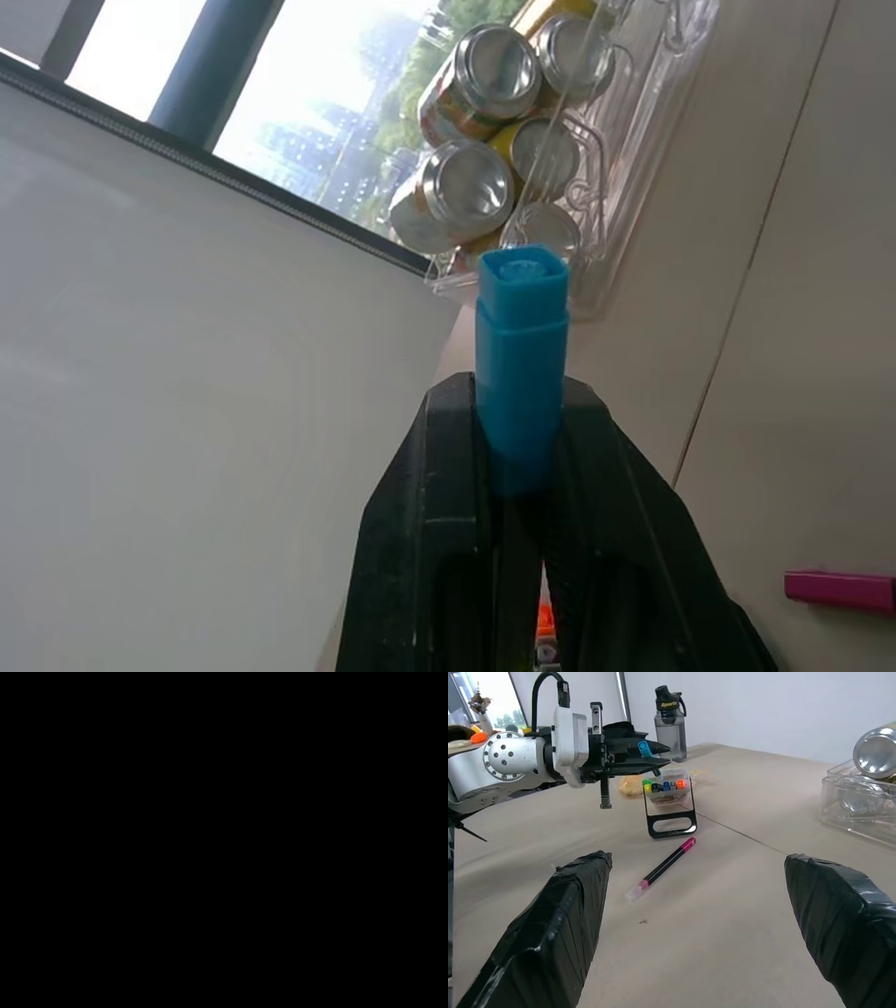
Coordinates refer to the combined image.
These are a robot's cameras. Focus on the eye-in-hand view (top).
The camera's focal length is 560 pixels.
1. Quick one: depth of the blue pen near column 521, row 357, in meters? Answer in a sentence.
In this image, the depth of the blue pen near column 521, row 357 is roughly 0.067 meters.
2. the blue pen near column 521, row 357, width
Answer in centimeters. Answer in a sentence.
Edge to edge, the blue pen near column 521, row 357 spans 1.1 centimeters.
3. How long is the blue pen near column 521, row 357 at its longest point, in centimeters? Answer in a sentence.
The longest visible dimension of the blue pen near column 521, row 357 is 3.3 centimeters.
